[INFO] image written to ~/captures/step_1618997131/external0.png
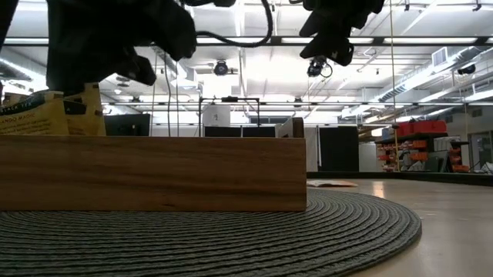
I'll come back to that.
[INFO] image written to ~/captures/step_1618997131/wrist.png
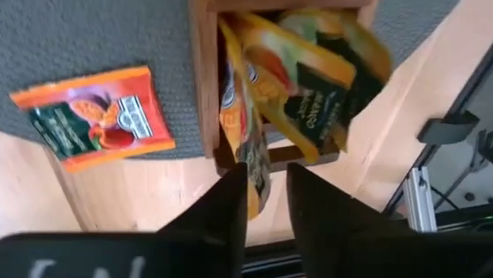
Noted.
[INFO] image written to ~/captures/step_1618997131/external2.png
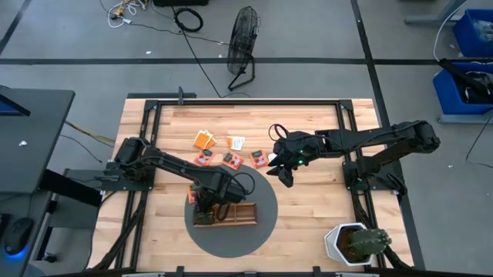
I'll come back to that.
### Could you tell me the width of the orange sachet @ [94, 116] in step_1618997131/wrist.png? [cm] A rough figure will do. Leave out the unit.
7

